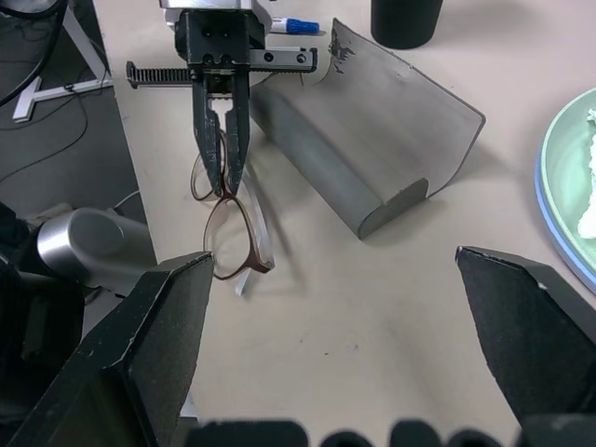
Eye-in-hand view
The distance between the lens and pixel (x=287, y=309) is 22 cm.
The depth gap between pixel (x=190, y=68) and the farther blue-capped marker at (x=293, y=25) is 13 cm.
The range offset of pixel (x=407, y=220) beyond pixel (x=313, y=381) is 4 cm.
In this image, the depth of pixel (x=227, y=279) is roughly 23 cm.
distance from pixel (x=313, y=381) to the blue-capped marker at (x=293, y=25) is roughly 32 cm
